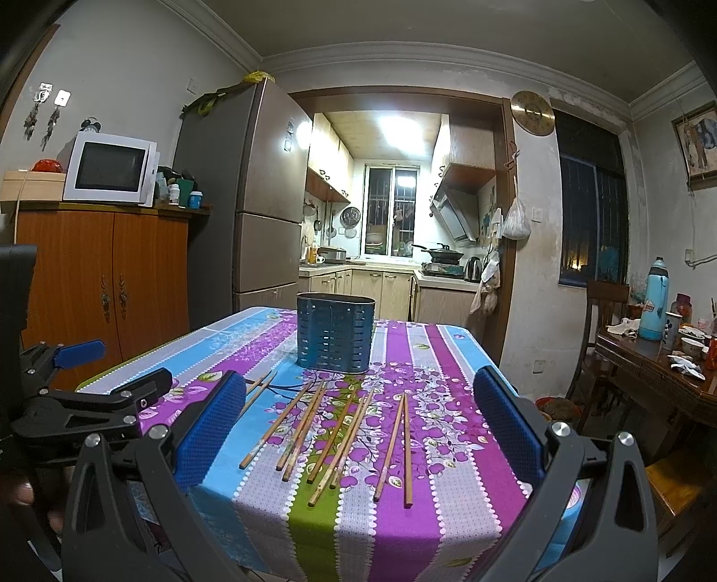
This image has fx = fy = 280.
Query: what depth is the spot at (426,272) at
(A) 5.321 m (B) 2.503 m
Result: B
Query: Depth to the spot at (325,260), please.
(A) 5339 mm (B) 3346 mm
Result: B
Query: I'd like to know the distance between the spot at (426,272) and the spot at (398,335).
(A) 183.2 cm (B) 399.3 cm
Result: A
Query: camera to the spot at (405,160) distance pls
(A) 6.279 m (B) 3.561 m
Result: B
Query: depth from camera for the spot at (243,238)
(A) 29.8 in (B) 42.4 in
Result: B
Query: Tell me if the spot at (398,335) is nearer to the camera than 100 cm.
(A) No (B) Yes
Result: B
